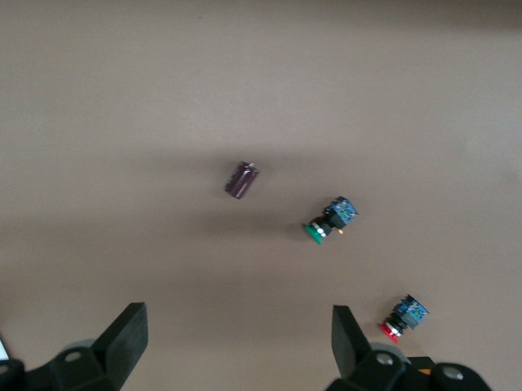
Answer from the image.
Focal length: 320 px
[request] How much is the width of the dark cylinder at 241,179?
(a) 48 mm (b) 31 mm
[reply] (b) 31 mm
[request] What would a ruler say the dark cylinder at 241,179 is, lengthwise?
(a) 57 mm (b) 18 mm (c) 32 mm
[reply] (a) 57 mm
